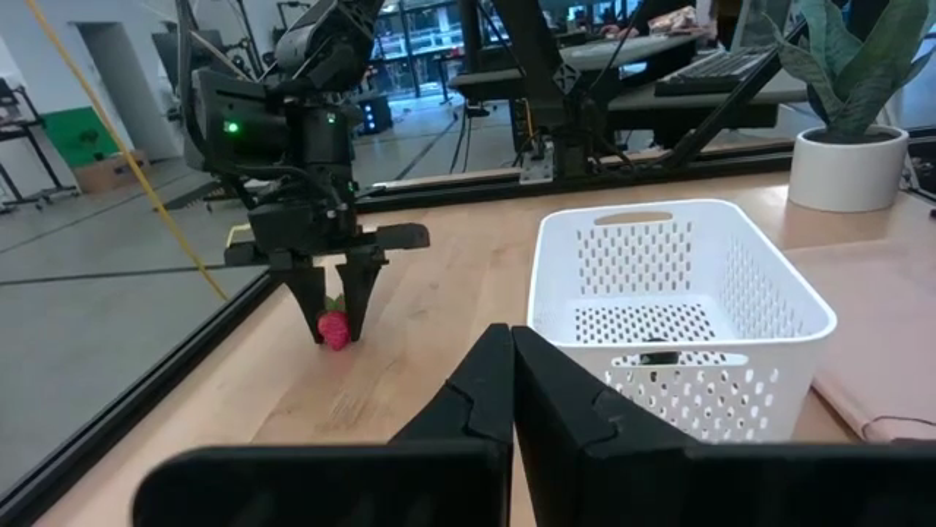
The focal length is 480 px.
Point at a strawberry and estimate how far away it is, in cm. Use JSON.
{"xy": [332, 319], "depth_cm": 41.1}
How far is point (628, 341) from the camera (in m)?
0.355
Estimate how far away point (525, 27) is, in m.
0.581
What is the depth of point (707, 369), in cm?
23.2
